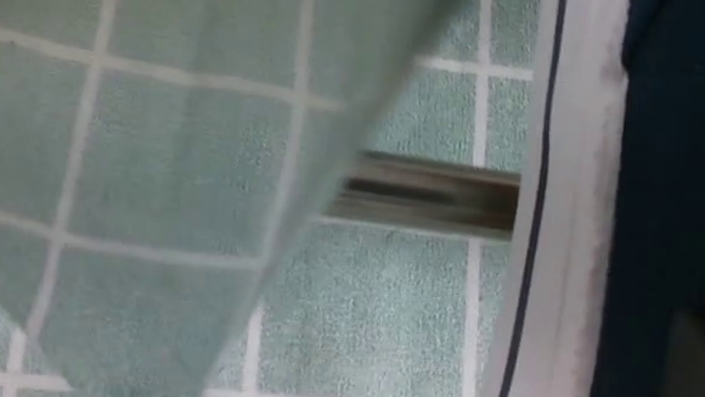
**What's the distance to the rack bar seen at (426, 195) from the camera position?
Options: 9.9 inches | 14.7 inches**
9.9 inches

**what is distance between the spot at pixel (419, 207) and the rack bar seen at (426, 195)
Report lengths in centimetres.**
0.3 centimetres

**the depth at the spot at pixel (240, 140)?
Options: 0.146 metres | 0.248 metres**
0.248 metres

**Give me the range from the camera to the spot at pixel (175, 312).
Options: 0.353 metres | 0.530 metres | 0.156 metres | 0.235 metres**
0.235 metres

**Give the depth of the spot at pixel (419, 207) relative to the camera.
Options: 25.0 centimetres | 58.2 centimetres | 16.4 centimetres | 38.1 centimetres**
25.0 centimetres

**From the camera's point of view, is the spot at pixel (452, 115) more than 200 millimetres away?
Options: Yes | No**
Yes

